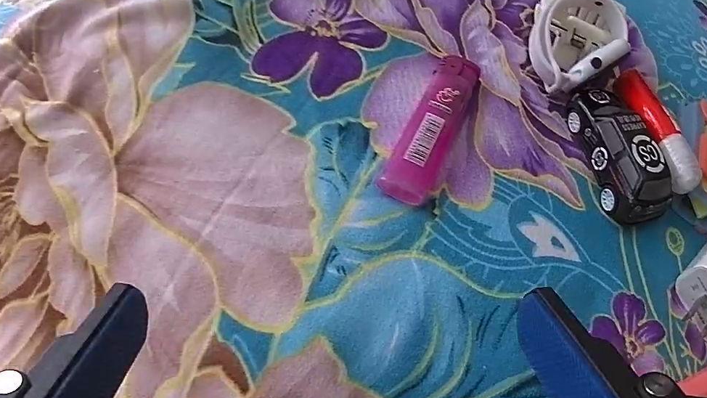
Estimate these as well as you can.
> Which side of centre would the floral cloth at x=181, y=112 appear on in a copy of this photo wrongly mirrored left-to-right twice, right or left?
left
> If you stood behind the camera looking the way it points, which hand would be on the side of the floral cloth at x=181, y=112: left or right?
left
